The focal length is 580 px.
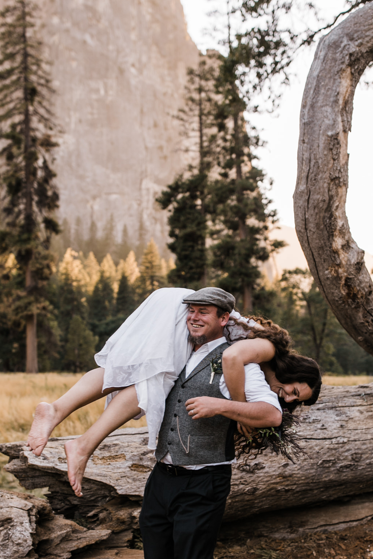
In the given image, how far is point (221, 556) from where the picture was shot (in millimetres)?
5209

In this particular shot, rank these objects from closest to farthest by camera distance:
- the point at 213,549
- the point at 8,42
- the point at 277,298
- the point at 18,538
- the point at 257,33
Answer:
the point at 213,549 → the point at 18,538 → the point at 257,33 → the point at 8,42 → the point at 277,298

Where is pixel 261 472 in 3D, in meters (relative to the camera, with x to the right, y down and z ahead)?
(0.70, 1.81, 5.26)

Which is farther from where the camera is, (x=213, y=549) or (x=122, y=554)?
(x=122, y=554)

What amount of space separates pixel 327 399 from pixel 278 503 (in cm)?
133

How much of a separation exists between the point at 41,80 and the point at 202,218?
11.3 m

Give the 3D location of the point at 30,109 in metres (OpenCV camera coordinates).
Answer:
(-8.07, -8.73, 30.95)

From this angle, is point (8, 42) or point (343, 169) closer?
point (343, 169)

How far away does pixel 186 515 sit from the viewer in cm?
310

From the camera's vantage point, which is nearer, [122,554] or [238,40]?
[122,554]

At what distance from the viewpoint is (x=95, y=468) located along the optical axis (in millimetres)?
5139

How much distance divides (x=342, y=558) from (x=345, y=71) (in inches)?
184

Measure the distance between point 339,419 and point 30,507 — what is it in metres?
3.15

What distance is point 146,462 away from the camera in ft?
17.0

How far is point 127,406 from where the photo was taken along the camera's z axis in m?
3.37

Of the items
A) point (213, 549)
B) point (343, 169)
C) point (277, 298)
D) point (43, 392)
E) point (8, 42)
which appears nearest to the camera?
point (213, 549)

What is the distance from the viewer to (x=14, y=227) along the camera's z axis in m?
29.6

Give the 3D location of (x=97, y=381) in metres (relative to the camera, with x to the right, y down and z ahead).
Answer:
(-0.56, 0.64, 3.60)

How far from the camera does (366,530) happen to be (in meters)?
5.64

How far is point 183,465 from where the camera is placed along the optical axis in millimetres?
3166

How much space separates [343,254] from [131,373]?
2.95m

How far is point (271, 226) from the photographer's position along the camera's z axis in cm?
3398

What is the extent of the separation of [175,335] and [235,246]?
2719cm
